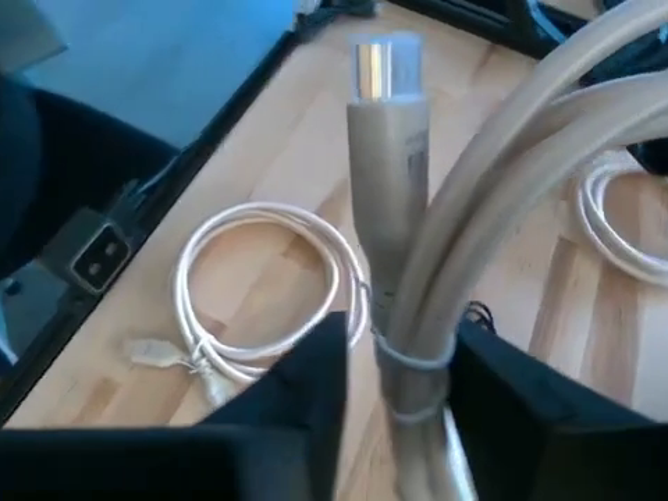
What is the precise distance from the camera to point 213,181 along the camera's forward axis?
1.328ft

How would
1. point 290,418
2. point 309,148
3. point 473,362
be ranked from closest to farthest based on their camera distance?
point 290,418
point 473,362
point 309,148

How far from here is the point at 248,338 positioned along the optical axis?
1.125ft

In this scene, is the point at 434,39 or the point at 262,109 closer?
the point at 262,109

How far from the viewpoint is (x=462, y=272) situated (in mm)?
79

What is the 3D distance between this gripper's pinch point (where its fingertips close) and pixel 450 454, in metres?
0.030

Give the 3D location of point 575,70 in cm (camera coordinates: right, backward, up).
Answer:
(4.0, -7.3, 3.0)

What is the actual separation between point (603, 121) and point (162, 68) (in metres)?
0.481

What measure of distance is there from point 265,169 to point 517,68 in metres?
0.313

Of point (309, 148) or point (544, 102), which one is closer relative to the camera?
point (544, 102)

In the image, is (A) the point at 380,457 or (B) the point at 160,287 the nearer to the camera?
(A) the point at 380,457

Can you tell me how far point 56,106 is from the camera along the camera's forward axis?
42.8 cm

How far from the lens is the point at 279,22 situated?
0.504 metres

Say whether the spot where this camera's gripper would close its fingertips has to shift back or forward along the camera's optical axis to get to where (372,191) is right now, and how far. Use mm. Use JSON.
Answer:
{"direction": "back", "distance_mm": 25}

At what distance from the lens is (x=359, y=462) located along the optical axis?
1.015 ft

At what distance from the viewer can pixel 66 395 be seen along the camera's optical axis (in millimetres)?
316

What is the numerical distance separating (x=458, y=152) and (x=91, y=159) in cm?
33.7

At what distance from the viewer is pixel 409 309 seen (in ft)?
0.277

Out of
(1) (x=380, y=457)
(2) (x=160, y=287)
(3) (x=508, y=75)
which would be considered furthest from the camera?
(3) (x=508, y=75)

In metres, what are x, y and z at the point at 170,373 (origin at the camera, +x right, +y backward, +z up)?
(-0.117, -0.328, -0.088)

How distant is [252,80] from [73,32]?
0.667 feet

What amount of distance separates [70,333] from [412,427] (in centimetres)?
31.9

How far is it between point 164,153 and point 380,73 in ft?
1.220

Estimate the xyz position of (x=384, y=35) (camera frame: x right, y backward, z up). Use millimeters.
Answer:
(58, -508, 244)

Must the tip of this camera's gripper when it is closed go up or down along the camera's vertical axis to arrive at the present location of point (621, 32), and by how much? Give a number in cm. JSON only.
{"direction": "up", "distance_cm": 5.4}

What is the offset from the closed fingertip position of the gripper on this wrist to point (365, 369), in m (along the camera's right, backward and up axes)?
(0.008, -0.231, -0.071)

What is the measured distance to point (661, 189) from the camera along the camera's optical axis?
436 millimetres
